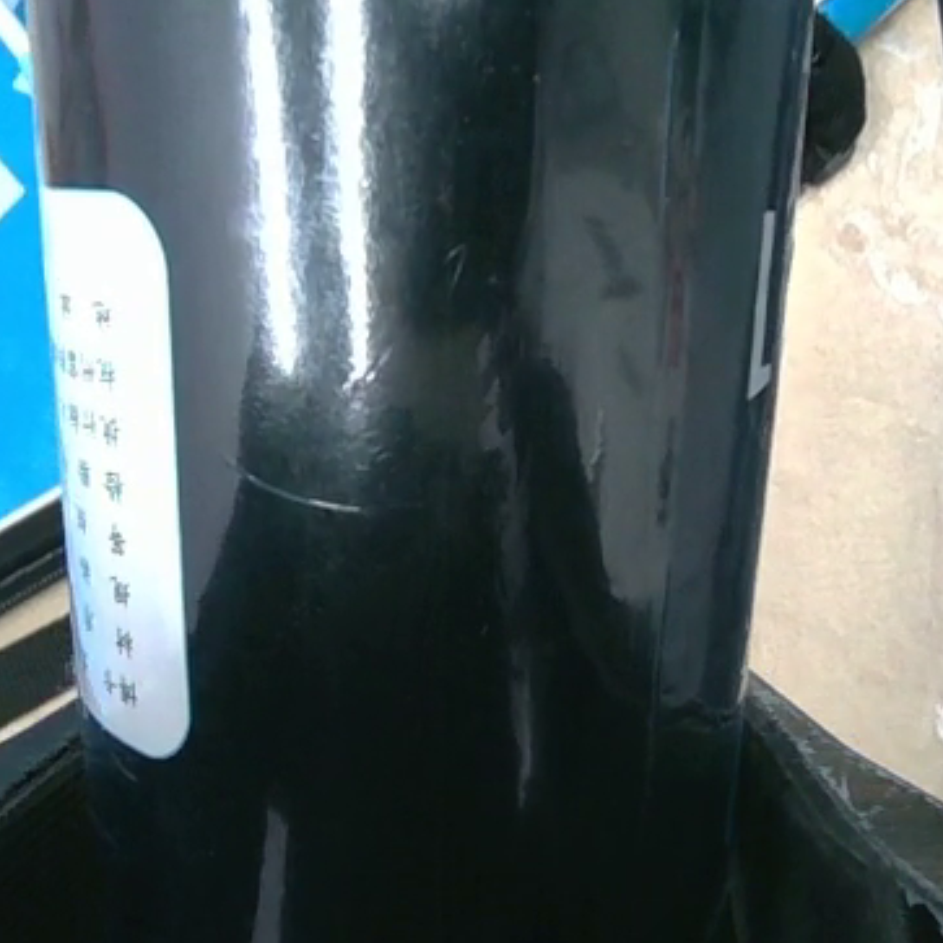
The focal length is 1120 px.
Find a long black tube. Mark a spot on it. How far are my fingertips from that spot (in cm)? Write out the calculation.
Where the fingertips would meet: pixel (454, 688), depth ≈ 14.8 cm
Long black tube: pixel (424, 79), depth ≈ 6.9 cm
Forward = object depth − fingertip depth = 6.9 − 14.8 = -7.9 cm
Right of the fingertips ≈ 0.2 cm
Down from the fingertips ≈ -5.1 cm
Total distance = √(forward² + right² + down²) = √((-7.9)² + 0.2² + (-5.1)²) = 9.4 cm
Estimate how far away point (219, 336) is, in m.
0.075
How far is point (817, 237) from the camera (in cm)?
26.9
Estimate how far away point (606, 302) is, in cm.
7.6
